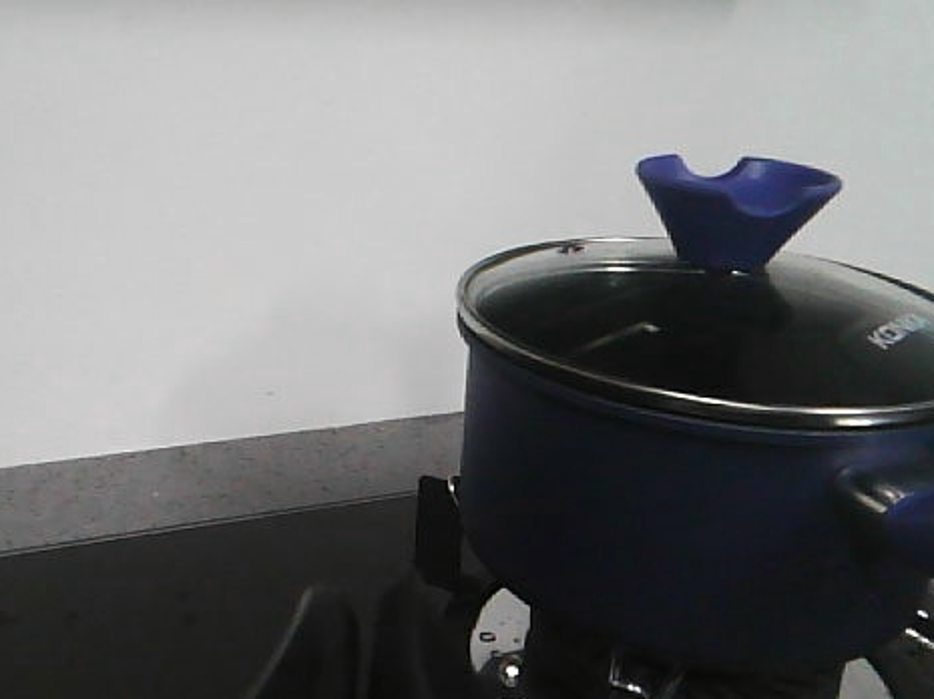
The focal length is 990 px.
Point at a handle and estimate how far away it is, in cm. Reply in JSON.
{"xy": [726, 221], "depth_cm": 30.4}
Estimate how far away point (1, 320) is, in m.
0.511
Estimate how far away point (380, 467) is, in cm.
55.2
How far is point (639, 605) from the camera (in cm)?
29.1
